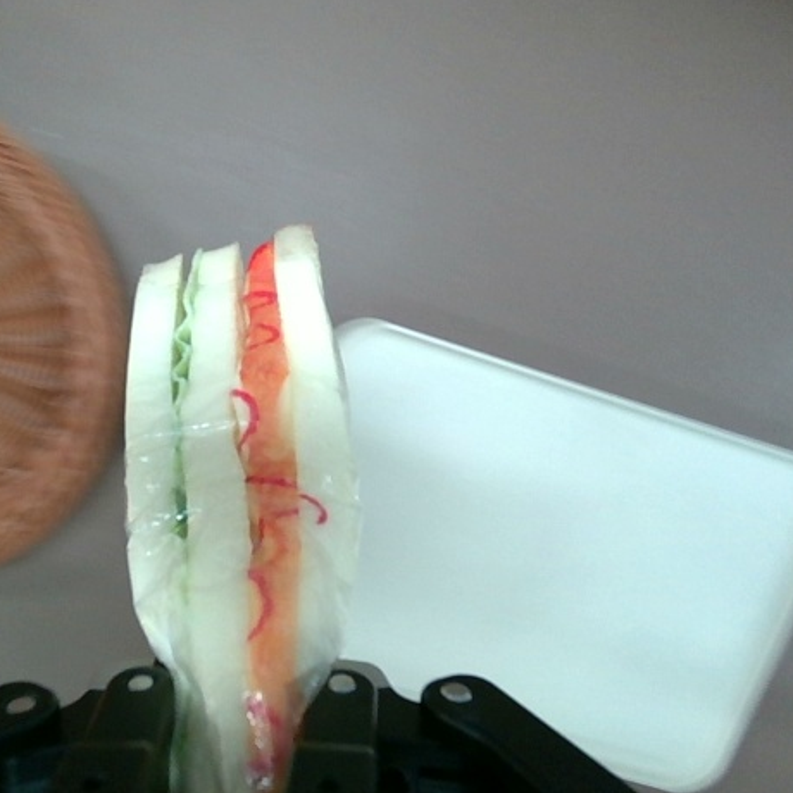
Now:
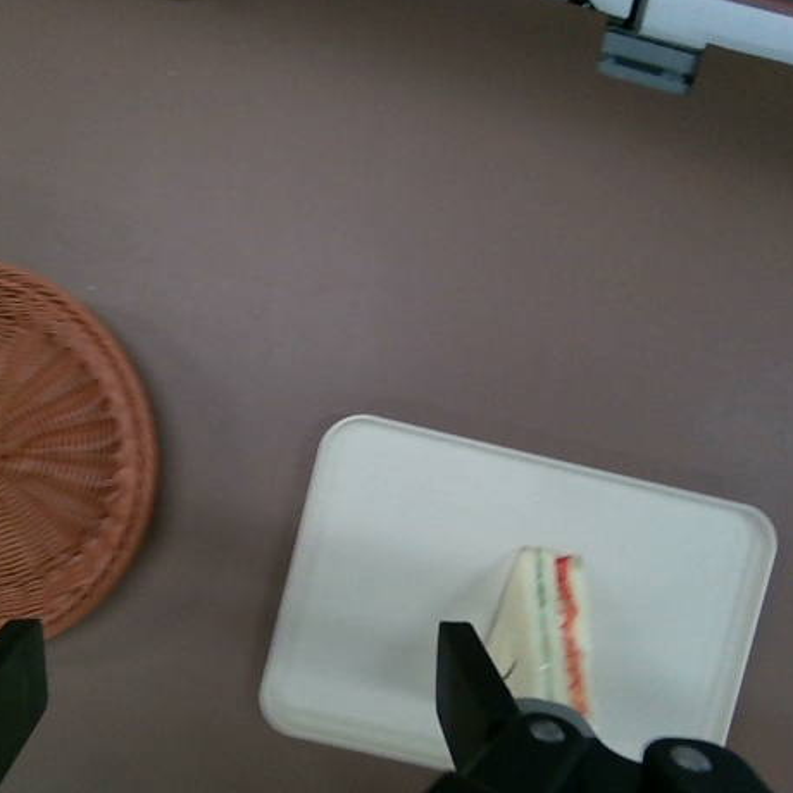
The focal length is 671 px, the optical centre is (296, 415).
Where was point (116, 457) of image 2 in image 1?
[73, 355]
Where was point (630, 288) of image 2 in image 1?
[718, 188]
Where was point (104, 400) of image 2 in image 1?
[58, 282]
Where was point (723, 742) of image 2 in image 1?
[742, 713]
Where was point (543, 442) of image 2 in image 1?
[591, 370]
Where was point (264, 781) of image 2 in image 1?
hidden
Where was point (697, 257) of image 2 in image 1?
out of view
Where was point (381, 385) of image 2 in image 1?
[405, 287]
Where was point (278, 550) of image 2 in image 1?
hidden
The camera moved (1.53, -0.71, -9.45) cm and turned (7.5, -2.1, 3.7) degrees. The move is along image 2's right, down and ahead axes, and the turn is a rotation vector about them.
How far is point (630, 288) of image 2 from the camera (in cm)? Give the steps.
Same point in image 1: (718, 188)
Lens distortion: small
Without the rotation = (718, 188) rotated by (-7.5, 2.1, -3.7) degrees = (724, 251)
Parallax in x = 724 - 630 = 94 px
Pixels from centre = 724 - 296 = 428 px
Depth = (focal length * move right - pixels from centre * move ahead) / parallax = (671 * 1.53 - 428 * (-9.45)) / 94 = (1026.63 - (-4044.6)) / 94 = 5071.23 / 94 = 53.9 cm
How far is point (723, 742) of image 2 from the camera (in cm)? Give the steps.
Same point in image 1: (742, 713)
Lens distortion: small
Without the rotation = (742, 713) rotated by (-7.5, 2.1, -3.7) degrees = (835, 801)
Parallax in x = 835 - 723 = 112 px
Pixels from centre = 835 - 296 = 539 px
Depth = (focal length * move right - pixels from centre * move ahead) / parallax = (671 * 1.53 - 539 * (-9.45)) / 112 = (1026.63 - (-5093.55)) / 112 = 6120.18 / 112 = 54.6 cm
